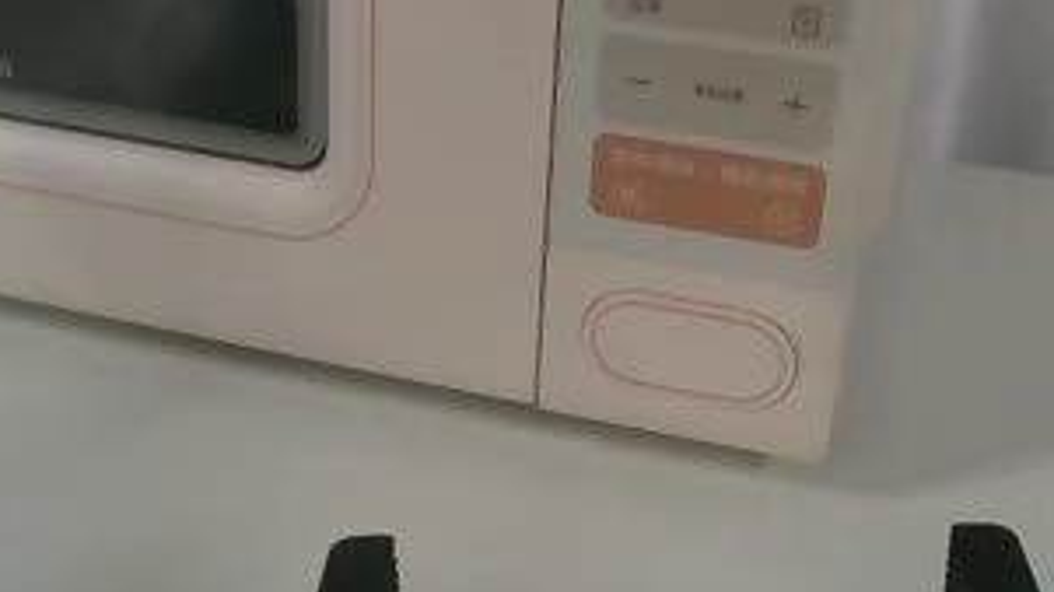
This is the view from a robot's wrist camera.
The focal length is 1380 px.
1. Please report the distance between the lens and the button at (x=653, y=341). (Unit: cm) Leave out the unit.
36.7
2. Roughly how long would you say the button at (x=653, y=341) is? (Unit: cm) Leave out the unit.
5.7
